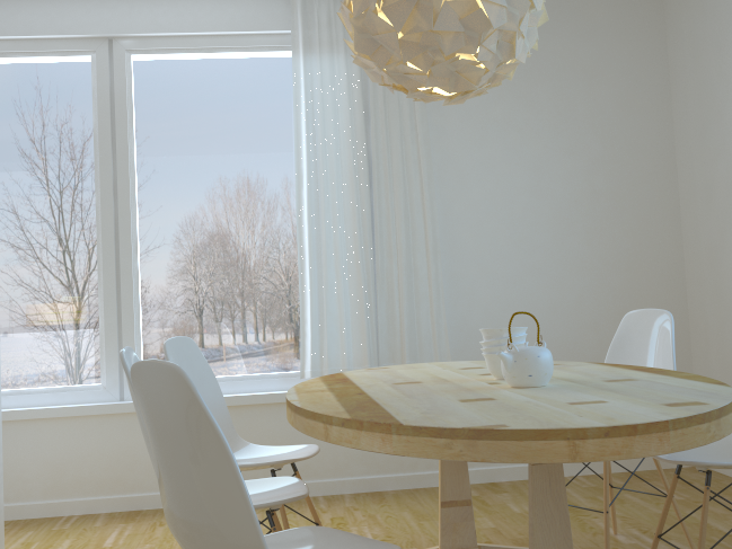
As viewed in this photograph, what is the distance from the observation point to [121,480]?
516cm

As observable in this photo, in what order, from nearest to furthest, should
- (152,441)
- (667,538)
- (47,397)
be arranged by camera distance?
(152,441) < (667,538) < (47,397)

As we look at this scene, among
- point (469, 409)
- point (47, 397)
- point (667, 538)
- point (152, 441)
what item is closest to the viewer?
point (152, 441)

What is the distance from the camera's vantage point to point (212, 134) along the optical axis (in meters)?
5.35

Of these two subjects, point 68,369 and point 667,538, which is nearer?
point 667,538

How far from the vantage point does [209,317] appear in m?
5.32

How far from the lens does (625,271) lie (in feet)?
17.9

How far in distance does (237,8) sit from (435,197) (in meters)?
1.47

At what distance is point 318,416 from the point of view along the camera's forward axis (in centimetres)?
247

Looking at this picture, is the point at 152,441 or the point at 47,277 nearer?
the point at 152,441

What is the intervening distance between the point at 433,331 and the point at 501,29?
2.62 meters

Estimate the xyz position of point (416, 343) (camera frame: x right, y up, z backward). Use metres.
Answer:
(0.27, -0.36, -5.24)

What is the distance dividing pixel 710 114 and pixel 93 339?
11.1ft

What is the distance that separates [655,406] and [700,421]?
0.52 ft

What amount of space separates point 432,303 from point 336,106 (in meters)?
1.16

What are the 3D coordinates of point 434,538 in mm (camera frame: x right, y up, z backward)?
(285, -1087, -4188)

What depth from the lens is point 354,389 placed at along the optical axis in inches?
120

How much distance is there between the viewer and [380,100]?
528 cm

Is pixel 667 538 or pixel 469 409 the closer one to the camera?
pixel 469 409

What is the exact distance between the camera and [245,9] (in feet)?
17.4

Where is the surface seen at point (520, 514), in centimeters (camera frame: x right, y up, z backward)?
(69, -108, -453)

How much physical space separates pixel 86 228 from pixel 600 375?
317cm

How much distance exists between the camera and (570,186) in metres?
5.44
